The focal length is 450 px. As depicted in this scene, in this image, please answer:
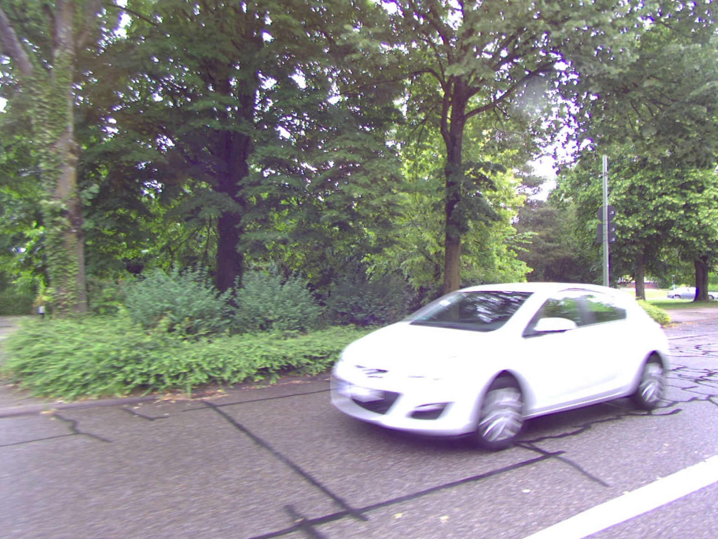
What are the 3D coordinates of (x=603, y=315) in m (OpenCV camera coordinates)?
(2.58, 0.47, 4.98)

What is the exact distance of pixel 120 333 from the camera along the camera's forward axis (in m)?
6.10

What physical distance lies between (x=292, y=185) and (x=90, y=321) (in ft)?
14.8

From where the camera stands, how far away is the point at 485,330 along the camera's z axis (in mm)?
4856

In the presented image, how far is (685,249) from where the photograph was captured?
102 ft

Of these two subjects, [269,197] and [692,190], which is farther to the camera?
[692,190]

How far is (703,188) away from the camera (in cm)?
2516

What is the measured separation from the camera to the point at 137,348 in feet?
19.8

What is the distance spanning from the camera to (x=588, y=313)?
4.97 metres

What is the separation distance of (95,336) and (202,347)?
5.08 ft

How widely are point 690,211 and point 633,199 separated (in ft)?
8.70

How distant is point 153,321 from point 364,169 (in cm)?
460

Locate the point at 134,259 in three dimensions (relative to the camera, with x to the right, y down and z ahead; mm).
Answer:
(-10687, -447, 20848)

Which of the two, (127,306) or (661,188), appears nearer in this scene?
(127,306)

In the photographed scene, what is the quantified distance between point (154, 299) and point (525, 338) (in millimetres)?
5531

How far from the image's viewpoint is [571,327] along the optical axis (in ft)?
15.8

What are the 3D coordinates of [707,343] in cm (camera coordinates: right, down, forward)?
(860, 177, 1178)

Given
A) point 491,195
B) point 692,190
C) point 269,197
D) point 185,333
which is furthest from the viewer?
point 692,190

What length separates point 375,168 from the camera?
28.5ft

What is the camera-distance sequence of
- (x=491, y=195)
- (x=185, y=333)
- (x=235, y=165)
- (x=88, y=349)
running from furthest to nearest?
(x=491, y=195) → (x=235, y=165) → (x=185, y=333) → (x=88, y=349)

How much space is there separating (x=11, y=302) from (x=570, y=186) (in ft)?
153

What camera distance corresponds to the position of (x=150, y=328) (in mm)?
6693
